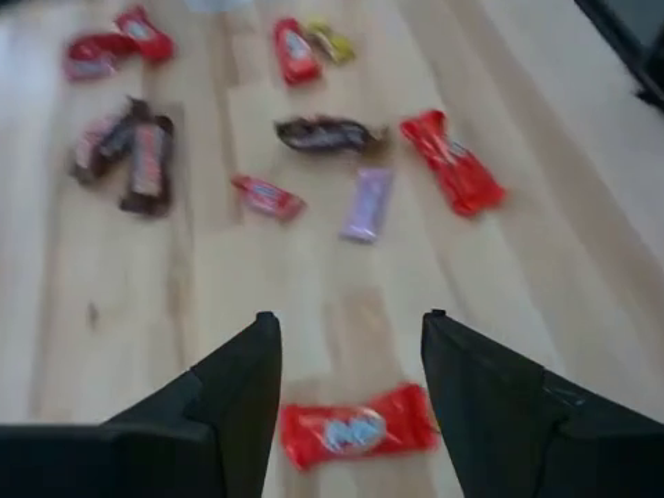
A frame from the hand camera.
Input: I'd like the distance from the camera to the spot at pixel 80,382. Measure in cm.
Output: 30.6
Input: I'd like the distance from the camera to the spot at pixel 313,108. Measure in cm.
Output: 39.1
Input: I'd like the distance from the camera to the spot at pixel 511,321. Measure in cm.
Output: 28.0
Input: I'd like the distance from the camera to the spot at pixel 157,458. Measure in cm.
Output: 4.1
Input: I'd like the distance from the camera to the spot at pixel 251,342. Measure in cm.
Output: 8.7
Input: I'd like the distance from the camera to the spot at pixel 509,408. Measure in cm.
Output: 6.8
